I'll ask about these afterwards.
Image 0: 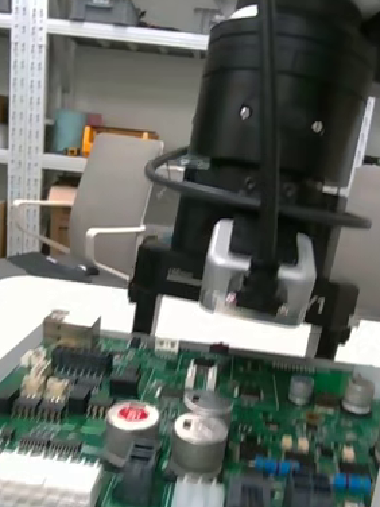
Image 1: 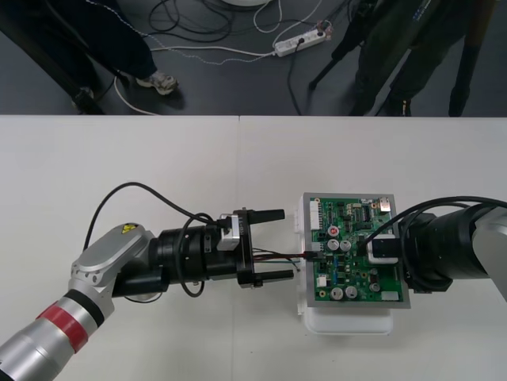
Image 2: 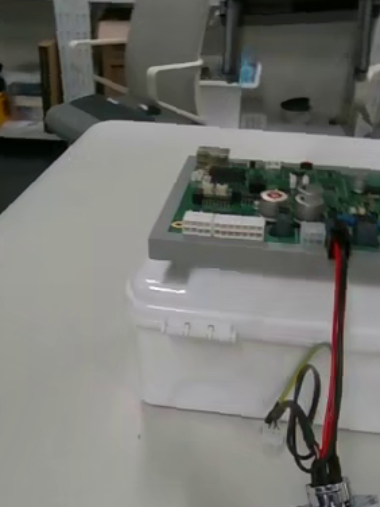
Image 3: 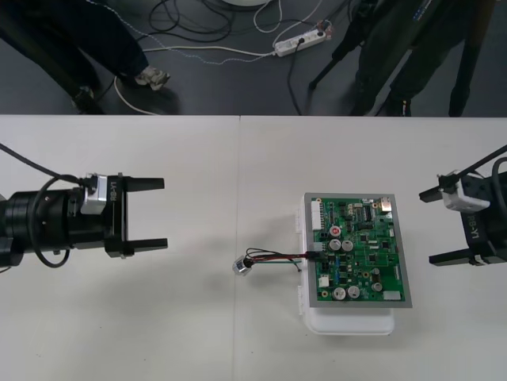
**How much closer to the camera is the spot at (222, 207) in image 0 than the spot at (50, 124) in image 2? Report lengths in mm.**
1632 mm

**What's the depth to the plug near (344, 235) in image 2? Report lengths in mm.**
323 mm

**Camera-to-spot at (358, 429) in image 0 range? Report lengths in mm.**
211 mm

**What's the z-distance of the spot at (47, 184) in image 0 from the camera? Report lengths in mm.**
2544 mm

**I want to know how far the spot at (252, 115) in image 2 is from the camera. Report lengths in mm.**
2628 mm

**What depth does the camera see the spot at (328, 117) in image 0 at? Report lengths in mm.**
251 mm

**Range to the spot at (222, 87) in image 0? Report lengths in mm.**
261 mm

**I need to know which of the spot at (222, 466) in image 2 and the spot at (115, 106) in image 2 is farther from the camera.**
the spot at (115, 106) in image 2

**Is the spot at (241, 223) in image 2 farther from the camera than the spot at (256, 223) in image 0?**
yes

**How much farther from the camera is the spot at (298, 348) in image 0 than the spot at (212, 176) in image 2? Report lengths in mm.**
266 mm

